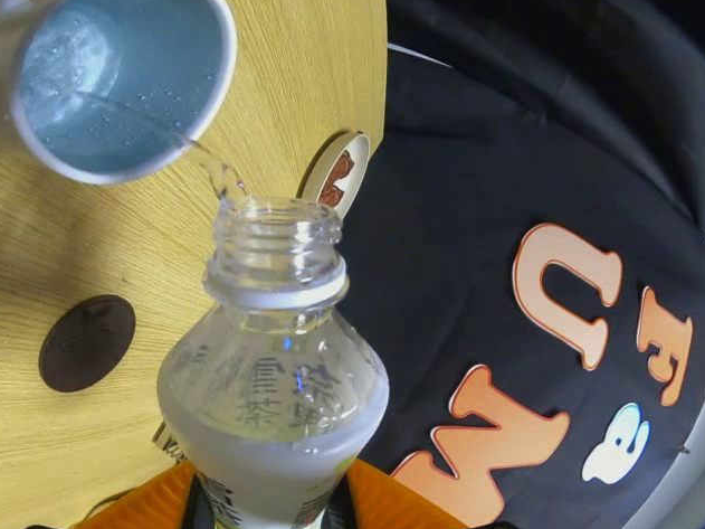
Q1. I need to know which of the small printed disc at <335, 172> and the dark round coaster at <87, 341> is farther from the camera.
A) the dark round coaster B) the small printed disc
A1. B

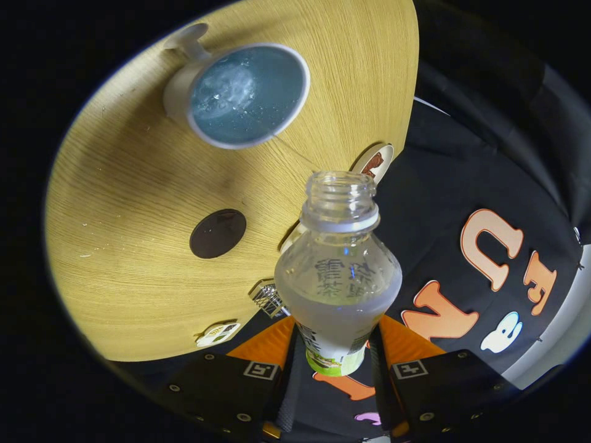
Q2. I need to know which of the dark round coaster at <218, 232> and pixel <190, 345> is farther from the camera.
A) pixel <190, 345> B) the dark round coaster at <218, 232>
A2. A

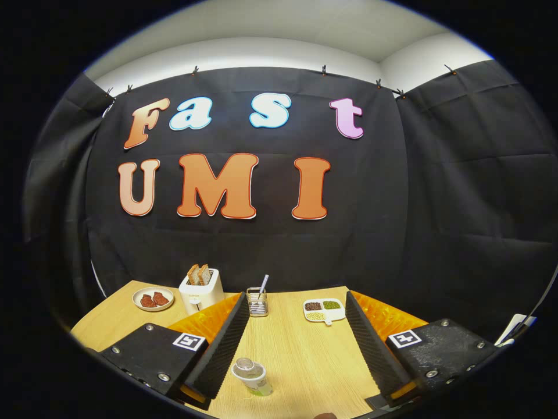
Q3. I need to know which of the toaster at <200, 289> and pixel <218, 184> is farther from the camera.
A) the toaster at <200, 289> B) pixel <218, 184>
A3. B

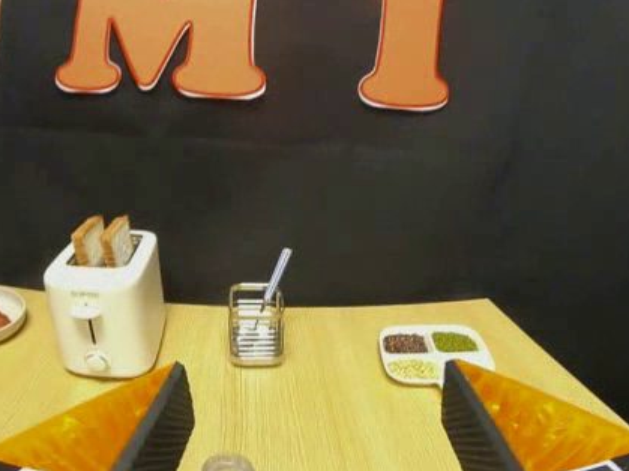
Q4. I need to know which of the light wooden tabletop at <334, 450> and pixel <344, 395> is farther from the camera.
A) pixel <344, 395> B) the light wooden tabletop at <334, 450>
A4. A

